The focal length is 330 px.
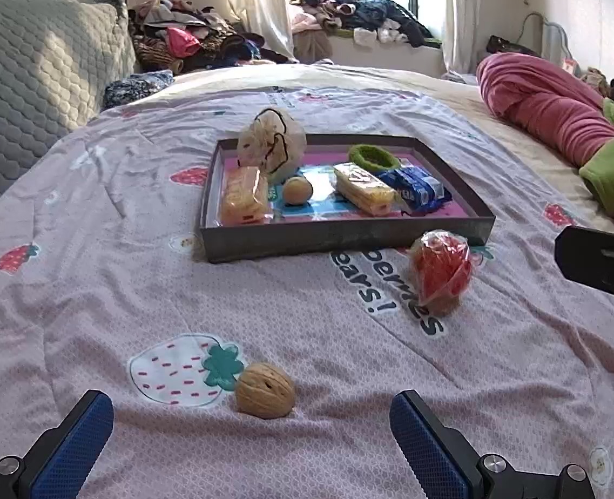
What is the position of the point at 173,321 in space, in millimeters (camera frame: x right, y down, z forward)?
(-97, 51, 227)

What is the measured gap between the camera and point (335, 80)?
42.75 inches

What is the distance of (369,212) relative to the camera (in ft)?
1.141

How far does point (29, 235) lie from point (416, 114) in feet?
2.443

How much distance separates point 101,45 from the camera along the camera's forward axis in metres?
0.966

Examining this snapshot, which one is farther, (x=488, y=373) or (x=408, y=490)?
(x=488, y=373)

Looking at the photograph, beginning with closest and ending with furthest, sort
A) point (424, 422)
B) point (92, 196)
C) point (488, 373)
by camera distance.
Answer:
point (424, 422), point (488, 373), point (92, 196)

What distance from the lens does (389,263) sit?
0.296 metres

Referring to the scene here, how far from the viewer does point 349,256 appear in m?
0.305

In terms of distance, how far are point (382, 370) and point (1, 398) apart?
0.275 meters

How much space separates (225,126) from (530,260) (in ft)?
1.701

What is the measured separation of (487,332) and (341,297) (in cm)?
12.0

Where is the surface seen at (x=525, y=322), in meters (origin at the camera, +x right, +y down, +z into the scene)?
(0.184, 0.051, 0.229)

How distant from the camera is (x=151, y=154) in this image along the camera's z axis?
486 mm

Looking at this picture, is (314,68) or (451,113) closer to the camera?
(451,113)

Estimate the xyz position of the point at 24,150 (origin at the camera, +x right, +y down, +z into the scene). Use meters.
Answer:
(-0.644, -0.270, 0.555)

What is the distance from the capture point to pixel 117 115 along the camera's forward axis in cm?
70.3

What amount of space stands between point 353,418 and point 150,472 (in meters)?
0.118

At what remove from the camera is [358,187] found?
0.348m

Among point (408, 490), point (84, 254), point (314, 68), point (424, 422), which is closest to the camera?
point (424, 422)

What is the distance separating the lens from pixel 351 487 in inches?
5.36

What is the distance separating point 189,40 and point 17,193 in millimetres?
1413

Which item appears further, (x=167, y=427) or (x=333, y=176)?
(x=333, y=176)
